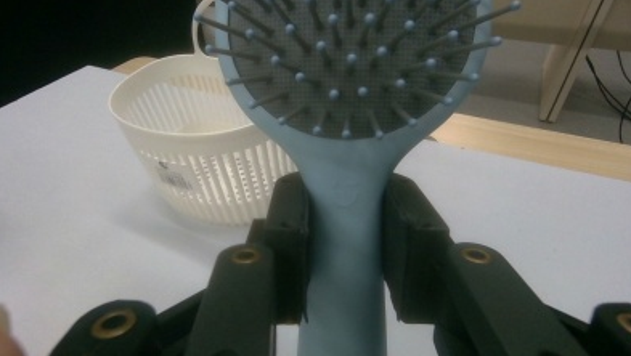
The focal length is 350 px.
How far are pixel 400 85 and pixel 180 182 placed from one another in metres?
0.22

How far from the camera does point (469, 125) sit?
43.2 cm

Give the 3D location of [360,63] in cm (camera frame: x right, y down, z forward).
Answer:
(1.1, -2.7, 8.2)

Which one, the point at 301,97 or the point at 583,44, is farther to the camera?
the point at 583,44

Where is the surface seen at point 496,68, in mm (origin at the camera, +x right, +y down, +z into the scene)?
(1032, -627, 1986)

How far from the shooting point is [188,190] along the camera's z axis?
0.27 meters

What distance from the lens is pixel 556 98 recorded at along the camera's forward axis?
4.814 feet

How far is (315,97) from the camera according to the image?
0.09 metres

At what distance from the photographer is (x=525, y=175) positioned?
33.0 centimetres

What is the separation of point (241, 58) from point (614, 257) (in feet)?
1.02

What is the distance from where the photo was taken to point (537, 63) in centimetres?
199.8

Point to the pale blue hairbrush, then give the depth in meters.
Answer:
(349,105), 0.084 meters

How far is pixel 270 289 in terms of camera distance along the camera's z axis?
6.2 centimetres

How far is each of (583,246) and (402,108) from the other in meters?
0.27

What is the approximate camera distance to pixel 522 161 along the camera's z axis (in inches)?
13.62

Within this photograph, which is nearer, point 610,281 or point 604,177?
point 610,281

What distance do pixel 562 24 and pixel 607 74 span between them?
30.41 inches

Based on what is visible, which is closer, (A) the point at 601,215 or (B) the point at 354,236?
(B) the point at 354,236
